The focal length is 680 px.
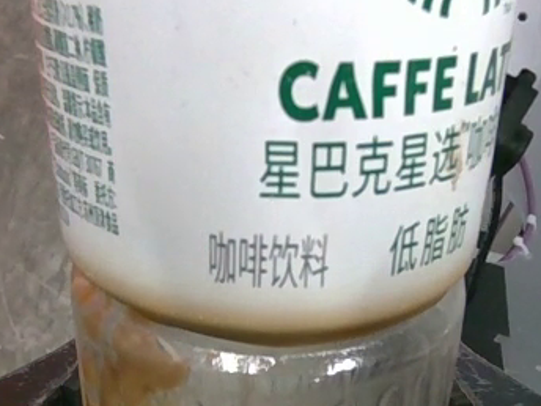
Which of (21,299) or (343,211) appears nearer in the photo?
(343,211)

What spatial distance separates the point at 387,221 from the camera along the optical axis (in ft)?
0.215

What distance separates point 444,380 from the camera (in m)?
0.083

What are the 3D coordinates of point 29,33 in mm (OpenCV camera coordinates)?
(-205, -144, 595)

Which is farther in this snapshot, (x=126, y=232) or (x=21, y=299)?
(x=21, y=299)

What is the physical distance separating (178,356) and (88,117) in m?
0.026

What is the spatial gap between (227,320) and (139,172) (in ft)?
0.056

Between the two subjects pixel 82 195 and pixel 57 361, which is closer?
pixel 82 195

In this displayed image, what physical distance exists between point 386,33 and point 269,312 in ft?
0.094

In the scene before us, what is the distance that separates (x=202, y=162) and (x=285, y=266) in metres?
0.013

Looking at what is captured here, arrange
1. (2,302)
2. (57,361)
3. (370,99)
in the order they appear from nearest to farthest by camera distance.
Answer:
(370,99) < (57,361) < (2,302)

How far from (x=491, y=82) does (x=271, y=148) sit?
0.025 meters

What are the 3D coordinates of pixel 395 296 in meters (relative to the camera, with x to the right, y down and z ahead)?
(0.013, 0.010, 0.070)

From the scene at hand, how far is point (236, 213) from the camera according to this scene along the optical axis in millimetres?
64

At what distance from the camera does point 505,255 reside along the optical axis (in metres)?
0.551

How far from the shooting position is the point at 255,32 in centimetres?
5.8

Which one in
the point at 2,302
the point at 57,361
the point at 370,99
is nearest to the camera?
the point at 370,99

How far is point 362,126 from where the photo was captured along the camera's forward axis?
6.1 centimetres

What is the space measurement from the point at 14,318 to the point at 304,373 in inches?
15.71

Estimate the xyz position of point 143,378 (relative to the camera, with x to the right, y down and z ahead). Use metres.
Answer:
(-0.014, 0.019, 0.073)

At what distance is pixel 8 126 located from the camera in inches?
20.67

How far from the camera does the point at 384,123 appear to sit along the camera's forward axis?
0.202 ft

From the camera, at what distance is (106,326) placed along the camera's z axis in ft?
0.244
